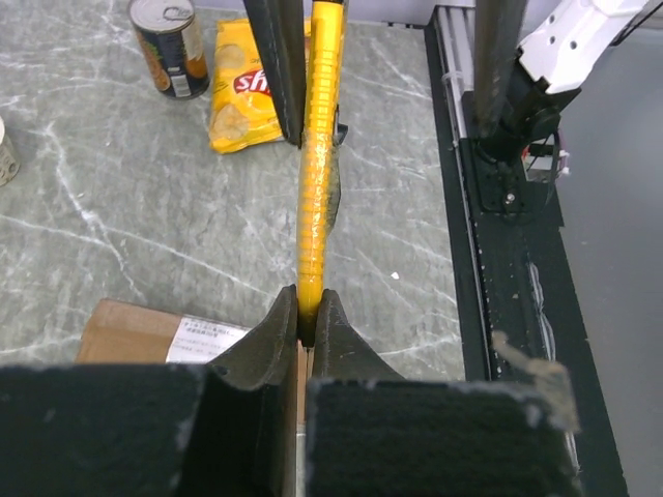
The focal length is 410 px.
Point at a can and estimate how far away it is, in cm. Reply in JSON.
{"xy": [171, 46], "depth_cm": 46.6}
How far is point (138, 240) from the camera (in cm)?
46.2
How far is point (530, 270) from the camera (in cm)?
49.6
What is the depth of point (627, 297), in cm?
49.6
